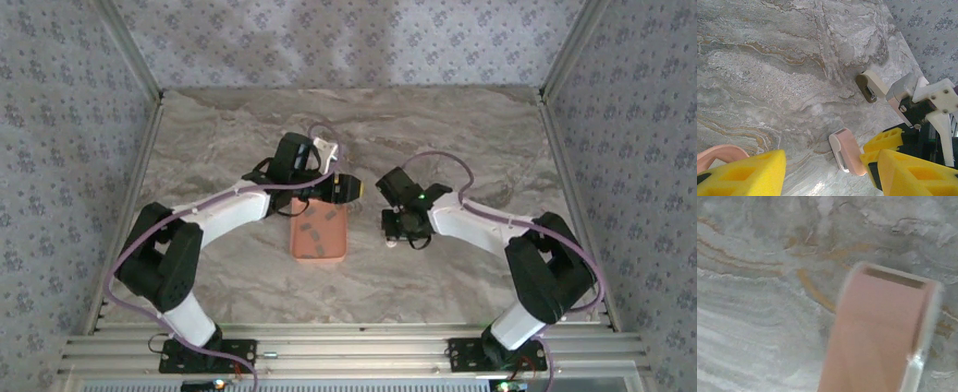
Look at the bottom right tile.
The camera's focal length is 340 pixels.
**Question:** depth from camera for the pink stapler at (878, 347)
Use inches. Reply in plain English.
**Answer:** The camera is separated from the pink stapler at (878, 347) by 3.4 in.

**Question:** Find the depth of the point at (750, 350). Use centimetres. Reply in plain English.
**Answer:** The estimated depth of the point at (750, 350) from the camera is 14.3 cm.

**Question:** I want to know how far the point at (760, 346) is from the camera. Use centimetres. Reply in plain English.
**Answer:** Relative to the camera, the point at (760, 346) sits at a depth of 14.1 cm.

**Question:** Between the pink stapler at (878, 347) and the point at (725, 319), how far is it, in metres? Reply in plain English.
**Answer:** The vector from the point at (725, 319) to the pink stapler at (878, 347) has a length of 0.078 m.

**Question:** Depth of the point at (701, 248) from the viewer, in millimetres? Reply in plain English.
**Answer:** The camera sees the point at (701, 248) at a depth of 142 mm.

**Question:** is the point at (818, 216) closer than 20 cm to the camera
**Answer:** Yes

